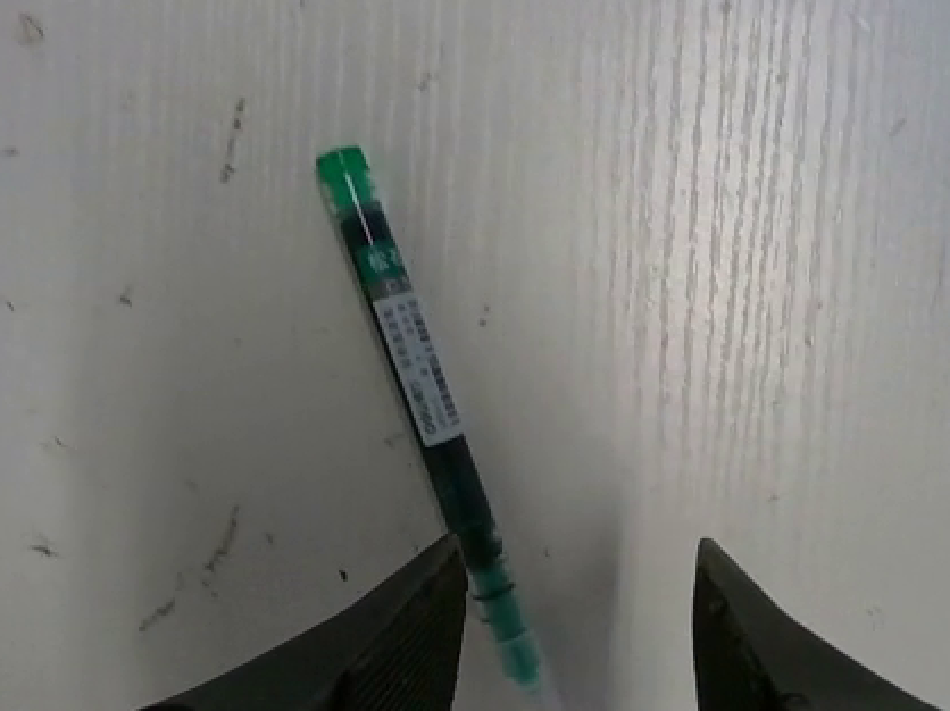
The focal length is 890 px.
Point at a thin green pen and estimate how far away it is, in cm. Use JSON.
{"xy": [419, 387], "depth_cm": 17.7}
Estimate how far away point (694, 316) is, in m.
0.184
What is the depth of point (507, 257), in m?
0.178
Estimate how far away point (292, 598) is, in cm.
18.7
